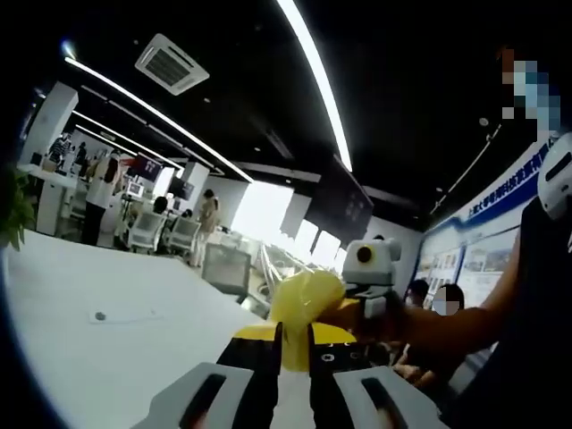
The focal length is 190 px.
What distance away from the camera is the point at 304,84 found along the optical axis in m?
1.71

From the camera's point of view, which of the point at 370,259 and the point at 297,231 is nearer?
the point at 370,259

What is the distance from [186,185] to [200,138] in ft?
4.46

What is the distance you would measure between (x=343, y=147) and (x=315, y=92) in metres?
0.77

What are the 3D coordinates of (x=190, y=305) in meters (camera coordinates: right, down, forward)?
(-0.435, 0.308, 0.656)

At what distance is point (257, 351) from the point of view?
0.07 meters

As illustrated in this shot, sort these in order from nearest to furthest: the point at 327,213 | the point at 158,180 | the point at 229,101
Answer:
1. the point at 327,213
2. the point at 229,101
3. the point at 158,180

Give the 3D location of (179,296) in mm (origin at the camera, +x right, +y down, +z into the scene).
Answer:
(-506, 284, 676)

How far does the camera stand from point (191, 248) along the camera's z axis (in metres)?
2.80

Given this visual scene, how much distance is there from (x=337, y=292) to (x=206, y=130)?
438.3 centimetres

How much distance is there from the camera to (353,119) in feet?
6.52

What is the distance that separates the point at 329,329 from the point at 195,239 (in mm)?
3379

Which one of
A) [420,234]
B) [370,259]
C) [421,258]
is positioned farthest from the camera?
[420,234]

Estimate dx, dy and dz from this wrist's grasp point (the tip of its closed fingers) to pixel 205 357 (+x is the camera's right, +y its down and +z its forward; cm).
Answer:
(-25.5, 30.9, 28.1)

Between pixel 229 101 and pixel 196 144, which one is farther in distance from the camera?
pixel 196 144

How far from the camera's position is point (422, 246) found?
3286 millimetres

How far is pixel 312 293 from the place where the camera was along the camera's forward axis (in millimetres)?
121

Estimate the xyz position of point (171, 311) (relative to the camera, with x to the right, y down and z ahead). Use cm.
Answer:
(-45.5, 29.4, 53.7)

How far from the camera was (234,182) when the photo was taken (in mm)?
5581

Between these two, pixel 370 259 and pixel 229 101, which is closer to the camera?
pixel 370 259

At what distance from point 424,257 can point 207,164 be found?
6154mm

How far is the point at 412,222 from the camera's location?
11.627 feet

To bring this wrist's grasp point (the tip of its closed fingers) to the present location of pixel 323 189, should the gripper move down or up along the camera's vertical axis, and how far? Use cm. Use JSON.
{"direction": "up", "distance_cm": 23.2}

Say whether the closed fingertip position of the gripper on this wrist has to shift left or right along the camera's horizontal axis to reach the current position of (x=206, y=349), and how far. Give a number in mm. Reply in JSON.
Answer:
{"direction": "left", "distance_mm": 267}

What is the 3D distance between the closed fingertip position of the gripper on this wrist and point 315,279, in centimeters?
2.4

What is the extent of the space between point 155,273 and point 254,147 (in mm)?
3620

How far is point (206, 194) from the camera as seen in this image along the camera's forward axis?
3.12m
